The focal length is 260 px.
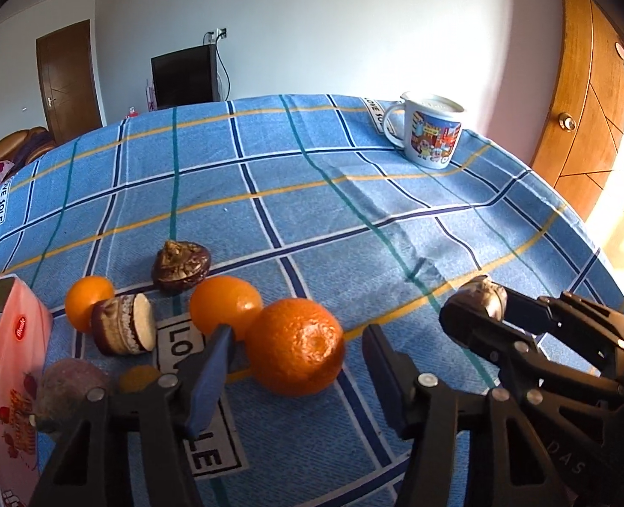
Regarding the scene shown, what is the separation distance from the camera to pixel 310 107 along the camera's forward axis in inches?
13.49

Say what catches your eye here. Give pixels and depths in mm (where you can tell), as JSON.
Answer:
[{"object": "orange", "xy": [295, 347], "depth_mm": 98}, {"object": "bench", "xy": [306, 176], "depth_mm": 271}, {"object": "door", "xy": [584, 111]}]

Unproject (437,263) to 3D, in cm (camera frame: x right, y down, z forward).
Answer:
(9.8, 0.7, 18.8)

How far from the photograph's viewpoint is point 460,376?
12.3 centimetres

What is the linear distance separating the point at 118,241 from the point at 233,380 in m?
0.162

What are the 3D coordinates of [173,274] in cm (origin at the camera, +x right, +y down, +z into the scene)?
(-8.5, 1.2, 14.4)

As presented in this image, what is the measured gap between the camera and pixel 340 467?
9.1 cm

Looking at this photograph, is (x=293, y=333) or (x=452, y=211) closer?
(x=293, y=333)

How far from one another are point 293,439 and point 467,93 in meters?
1.152

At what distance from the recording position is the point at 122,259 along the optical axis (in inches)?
6.61

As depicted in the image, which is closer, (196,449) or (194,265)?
(196,449)

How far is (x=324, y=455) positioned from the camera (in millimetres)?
95

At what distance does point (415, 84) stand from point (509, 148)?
0.461m

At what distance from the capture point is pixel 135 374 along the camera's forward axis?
93mm

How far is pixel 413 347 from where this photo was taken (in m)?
0.139

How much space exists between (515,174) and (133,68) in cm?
317.5

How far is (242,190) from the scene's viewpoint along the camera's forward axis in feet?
0.791

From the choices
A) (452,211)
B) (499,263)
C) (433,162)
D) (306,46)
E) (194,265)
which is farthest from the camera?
(306,46)
